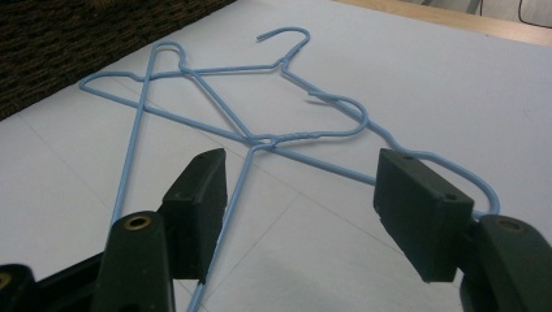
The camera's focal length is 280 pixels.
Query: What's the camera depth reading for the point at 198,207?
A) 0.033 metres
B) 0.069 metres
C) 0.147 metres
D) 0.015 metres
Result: B
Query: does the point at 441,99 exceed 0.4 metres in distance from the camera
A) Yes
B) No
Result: B
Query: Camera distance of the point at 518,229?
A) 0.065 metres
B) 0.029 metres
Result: A
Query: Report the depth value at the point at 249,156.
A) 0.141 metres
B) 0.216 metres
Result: B
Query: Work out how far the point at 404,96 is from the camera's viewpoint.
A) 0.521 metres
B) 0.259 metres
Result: B
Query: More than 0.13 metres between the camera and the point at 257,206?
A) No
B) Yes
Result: B
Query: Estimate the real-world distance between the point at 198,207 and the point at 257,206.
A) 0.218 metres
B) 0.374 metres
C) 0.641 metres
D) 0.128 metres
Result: D
